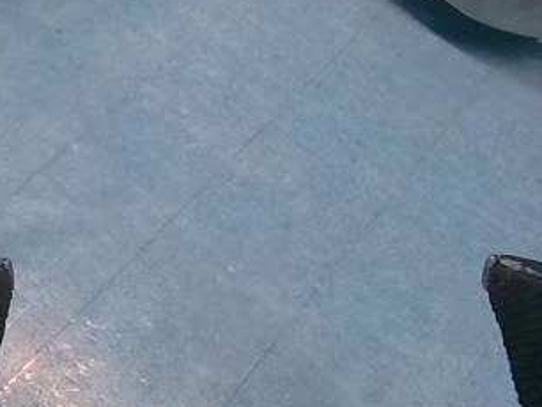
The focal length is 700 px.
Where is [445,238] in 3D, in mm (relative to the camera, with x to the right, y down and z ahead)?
(46, 9, 193)

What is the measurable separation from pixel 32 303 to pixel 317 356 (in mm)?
68

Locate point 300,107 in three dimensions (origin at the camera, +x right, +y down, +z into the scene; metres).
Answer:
(0.008, -0.028, 0.205)

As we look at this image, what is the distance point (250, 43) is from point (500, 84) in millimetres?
78

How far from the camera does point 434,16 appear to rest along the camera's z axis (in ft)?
0.78

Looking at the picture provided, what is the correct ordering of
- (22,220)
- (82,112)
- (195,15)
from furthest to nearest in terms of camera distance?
1. (195,15)
2. (82,112)
3. (22,220)

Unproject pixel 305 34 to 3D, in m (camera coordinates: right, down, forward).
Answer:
(0.010, -0.052, 0.220)

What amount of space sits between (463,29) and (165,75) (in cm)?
10.1

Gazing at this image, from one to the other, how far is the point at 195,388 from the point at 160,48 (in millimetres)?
101

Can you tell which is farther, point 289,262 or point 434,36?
point 434,36

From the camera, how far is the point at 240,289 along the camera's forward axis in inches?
6.77

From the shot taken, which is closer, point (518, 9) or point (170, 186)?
point (170, 186)

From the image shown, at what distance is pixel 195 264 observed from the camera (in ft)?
0.57

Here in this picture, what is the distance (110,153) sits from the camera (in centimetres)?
18.2

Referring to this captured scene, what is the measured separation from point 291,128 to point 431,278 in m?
0.06

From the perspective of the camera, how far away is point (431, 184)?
0.661 ft

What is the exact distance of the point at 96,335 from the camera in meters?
0.16

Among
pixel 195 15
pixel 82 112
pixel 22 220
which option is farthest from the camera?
pixel 195 15

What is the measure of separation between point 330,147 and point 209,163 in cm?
3.5

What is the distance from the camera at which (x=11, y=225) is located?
16.5cm

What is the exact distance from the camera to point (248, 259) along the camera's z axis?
17.7 centimetres

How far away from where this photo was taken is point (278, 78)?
209 millimetres

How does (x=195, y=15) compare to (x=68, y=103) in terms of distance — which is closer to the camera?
(x=68, y=103)
